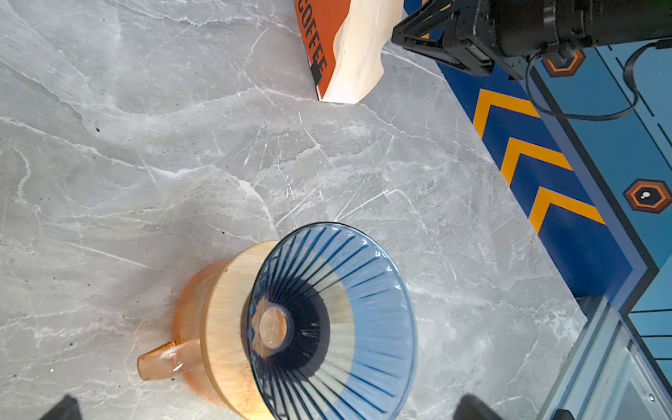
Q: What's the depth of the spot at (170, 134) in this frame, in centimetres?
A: 31.8
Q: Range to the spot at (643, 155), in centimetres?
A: 55.4
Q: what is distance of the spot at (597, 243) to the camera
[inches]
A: 24.9
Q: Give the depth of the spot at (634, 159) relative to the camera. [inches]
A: 22.1
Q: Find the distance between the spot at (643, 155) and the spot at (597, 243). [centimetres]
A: 13.6
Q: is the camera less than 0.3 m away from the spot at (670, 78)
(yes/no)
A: No
